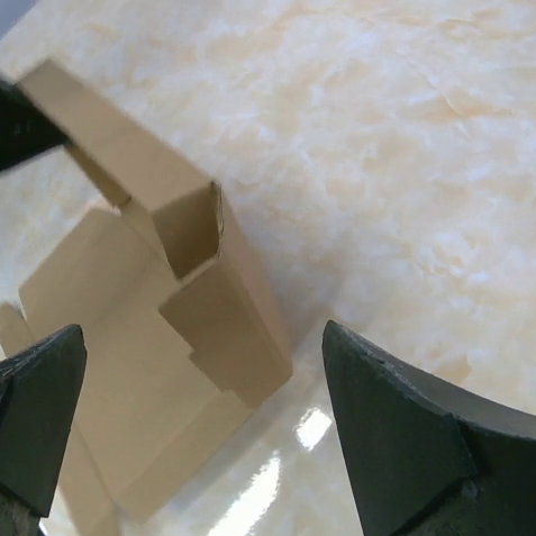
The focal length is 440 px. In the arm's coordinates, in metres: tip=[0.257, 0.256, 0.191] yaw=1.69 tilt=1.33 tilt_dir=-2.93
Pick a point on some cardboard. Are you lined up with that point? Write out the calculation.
Cardboard: pixel (162, 280)
Where the gripper would land if lowered straight down: (290, 409)
Offset right in the image ≈ -0.096 m
Offset up in the image ≈ 0.104 m
Image right, in the arm's axes = (cos(yaw), sin(yaw)) = (cos(1.69), sin(1.69)) = (-0.119, 0.993)
Image up, in the arm's axes = (-sin(yaw), cos(yaw)) = (-0.993, -0.119)
Move = offset right · image right + offset up · image up = -0.096 · (-0.119, 0.993) + 0.104 · (-0.993, -0.119) = (-0.092, -0.108) m
New position = tip + move = (0.257, 0.256) + (-0.092, -0.108) = (0.165, 0.148) m
Length of the move = √((-0.092)² + (-0.108)²) = 0.142 m
Lined up (within 0.02 m)? 0.142 ≥ 0.02, so no
